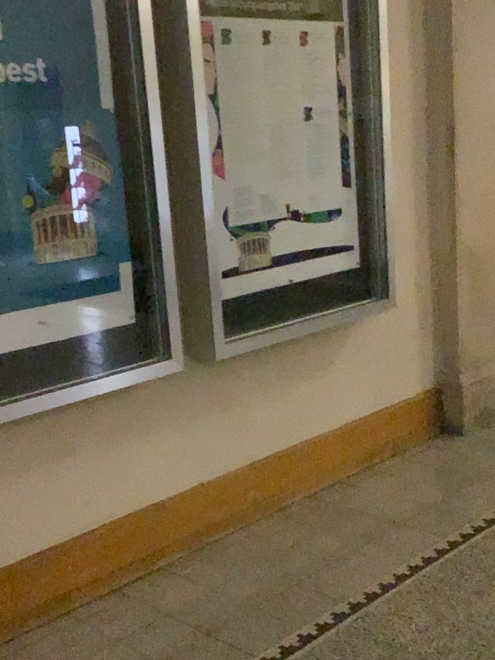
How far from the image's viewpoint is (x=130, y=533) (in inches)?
128

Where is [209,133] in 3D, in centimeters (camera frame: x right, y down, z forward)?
(-14, -70, 325)

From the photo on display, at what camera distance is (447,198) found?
431 centimetres

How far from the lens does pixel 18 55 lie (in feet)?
8.88

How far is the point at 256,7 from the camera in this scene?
133 inches

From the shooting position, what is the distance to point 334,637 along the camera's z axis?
274 cm

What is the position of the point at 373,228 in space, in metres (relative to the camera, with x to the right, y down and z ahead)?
(0.54, -0.44, 3.96)

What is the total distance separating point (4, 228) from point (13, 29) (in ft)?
1.91

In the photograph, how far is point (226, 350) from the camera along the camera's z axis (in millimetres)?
3345

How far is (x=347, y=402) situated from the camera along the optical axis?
4.08 metres

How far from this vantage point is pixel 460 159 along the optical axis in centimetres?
430

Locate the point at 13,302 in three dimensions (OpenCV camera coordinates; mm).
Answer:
(-707, -82, 2780)

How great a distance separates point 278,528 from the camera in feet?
11.7

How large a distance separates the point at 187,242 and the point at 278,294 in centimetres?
55

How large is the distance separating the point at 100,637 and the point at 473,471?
185 cm

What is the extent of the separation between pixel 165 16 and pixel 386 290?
1601mm

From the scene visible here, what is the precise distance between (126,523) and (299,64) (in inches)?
73.3
